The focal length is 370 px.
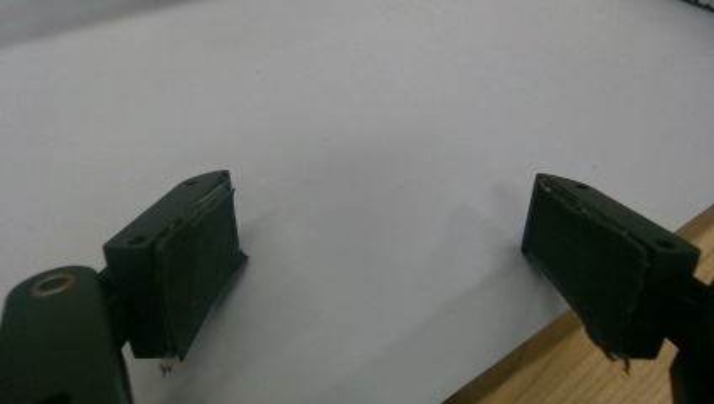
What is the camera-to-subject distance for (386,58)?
0.153 m

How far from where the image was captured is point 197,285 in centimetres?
7.4

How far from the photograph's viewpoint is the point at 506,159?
116 mm

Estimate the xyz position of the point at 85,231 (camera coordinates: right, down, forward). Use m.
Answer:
(-0.073, 0.008, 0.098)

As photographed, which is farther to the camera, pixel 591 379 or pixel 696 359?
pixel 591 379

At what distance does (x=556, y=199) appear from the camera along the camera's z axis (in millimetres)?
82

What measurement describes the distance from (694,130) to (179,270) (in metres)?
0.176

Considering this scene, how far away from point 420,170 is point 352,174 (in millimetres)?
22

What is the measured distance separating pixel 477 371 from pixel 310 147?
0.272 feet

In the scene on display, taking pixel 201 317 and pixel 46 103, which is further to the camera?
pixel 46 103

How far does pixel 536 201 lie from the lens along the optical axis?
3.52 inches

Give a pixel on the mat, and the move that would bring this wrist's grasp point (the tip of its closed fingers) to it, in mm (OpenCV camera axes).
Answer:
(383, 202), offset (3, 5, 5)

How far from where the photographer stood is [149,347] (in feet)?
0.216

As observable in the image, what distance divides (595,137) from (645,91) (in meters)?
0.043

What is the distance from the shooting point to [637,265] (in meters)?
0.063

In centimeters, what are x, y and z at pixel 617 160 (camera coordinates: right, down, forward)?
(8.8, -1.4, 12.2)

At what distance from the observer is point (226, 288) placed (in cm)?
9.0

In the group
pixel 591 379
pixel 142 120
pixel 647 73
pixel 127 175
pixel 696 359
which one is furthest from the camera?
pixel 647 73
